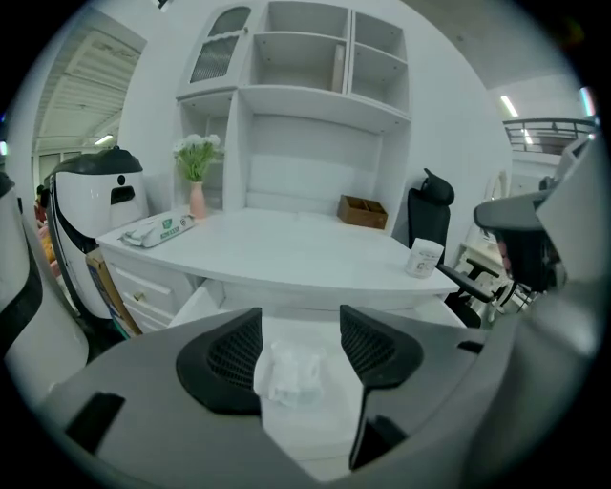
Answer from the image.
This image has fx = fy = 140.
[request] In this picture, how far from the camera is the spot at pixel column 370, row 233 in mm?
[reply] 559 mm
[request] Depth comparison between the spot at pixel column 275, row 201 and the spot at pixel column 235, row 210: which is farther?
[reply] the spot at pixel column 275, row 201
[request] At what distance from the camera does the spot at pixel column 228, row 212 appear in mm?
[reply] 543 mm
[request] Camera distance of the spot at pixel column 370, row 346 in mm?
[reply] 61 mm
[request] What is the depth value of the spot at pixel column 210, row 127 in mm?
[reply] 570 mm
